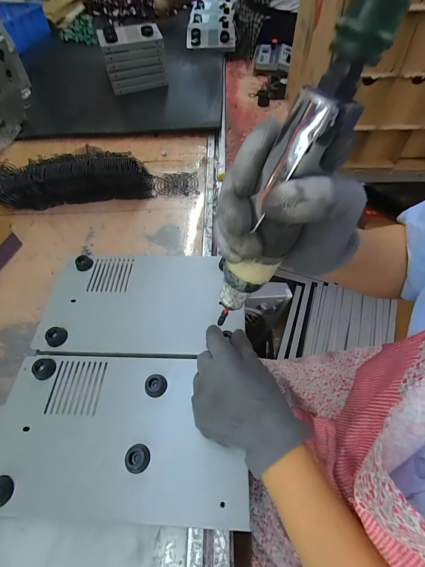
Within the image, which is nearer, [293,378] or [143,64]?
[293,378]

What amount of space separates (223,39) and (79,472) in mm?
1045

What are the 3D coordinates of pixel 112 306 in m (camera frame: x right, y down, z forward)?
(-0.137, 0.031, 0.381)

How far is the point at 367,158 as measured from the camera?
552 millimetres

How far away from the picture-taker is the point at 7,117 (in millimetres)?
623

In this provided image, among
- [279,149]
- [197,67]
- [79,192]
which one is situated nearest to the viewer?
[279,149]

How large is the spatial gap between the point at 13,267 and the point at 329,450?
514 millimetres

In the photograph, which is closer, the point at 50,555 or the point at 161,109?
the point at 50,555

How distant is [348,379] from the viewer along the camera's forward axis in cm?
38.0

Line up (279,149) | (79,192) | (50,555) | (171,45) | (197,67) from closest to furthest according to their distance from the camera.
(279,149) < (50,555) < (79,192) < (197,67) < (171,45)

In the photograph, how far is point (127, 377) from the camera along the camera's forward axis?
32.8 centimetres

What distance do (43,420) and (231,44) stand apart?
1.02 m

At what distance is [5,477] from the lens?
0.901ft

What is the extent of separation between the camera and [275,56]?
2.652 feet

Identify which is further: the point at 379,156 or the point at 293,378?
the point at 379,156

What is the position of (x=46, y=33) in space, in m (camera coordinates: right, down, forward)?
(-0.533, -0.802, 0.892)

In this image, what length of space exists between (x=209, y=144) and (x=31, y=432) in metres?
0.58

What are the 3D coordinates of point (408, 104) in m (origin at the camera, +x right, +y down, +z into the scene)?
(0.318, -0.290, 0.450)

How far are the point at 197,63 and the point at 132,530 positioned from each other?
98.9 centimetres

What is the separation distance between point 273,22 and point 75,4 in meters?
0.72

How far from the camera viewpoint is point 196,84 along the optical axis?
2.464 ft

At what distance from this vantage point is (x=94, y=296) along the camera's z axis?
391 millimetres

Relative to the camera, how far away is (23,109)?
2.163ft
